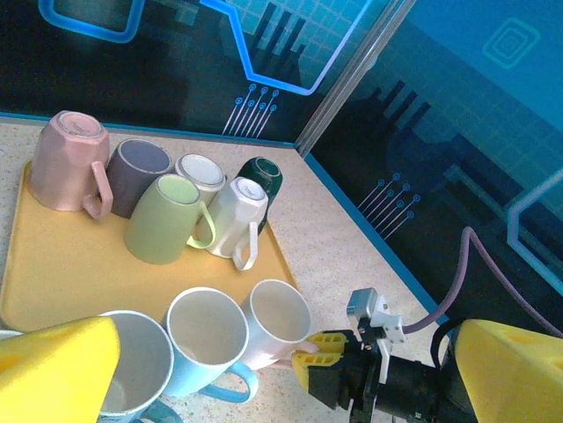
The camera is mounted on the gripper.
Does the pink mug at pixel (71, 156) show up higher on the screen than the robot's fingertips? Yep.
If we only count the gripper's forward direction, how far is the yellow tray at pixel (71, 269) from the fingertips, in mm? I'd say 250 mm.
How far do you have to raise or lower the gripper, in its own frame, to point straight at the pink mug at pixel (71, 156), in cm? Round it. For the arm to point straight at the pink mug at pixel (71, 156), its up/down shift in the gripper's own frame is 5 cm down.
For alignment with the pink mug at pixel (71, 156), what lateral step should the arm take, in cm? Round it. Roughly 25 cm left.
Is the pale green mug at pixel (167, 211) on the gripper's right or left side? My answer: left.
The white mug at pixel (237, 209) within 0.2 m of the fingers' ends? Nope.
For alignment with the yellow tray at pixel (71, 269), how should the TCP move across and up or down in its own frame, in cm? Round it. In the end effector's frame, pointing the fingers straight at the yellow tray at pixel (71, 269) calls for a shift of 25 cm left and 17 cm down.
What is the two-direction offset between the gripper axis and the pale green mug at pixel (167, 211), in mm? In the tool frame, pointing the fingers straight at the pale green mug at pixel (167, 211) calls for a shift of 145 mm left and 116 mm down.
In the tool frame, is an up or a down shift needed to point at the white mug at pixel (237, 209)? In the gripper frame, the vertical direction toward the white mug at pixel (237, 209) is down.
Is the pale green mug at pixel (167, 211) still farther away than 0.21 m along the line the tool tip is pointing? Yep.
